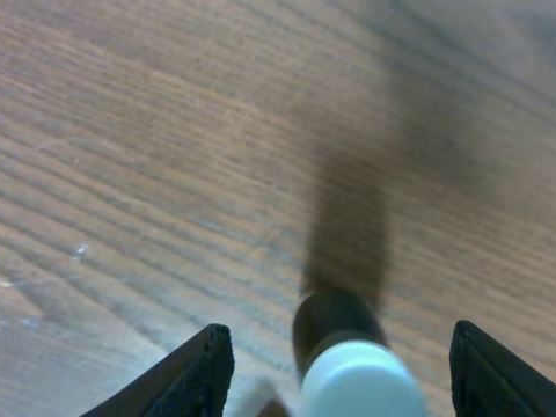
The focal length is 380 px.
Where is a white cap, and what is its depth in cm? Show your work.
Pixel: (360, 383)
Opposite edges: (305, 378), (414, 378)
Size in pixels = 414 − 305 = 109 px
Real size ≈ 2.7 cm
Depth = focal length × real size ÷ size in pixels = 380 × 2.7 ÷ 109 = 9.4 cm
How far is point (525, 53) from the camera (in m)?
0.23
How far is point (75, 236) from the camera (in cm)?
19.1
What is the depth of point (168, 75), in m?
0.21
